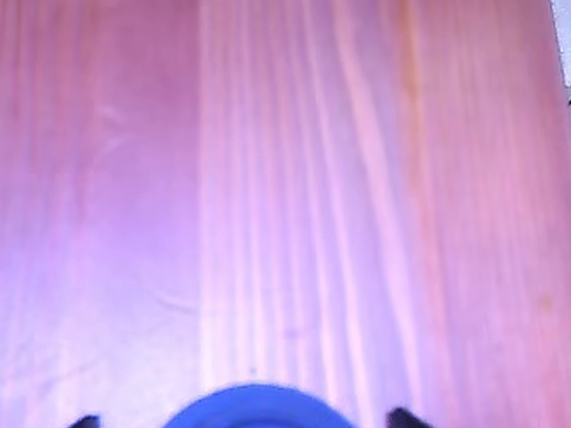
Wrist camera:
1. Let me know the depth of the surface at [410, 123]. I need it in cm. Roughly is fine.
about 18 cm
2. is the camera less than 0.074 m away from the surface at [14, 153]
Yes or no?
no
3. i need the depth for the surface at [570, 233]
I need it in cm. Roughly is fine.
about 18 cm
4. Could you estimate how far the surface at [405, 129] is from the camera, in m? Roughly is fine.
about 0.18 m
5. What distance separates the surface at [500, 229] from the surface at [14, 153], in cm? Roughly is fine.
about 10 cm
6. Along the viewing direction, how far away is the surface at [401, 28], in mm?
about 191 mm
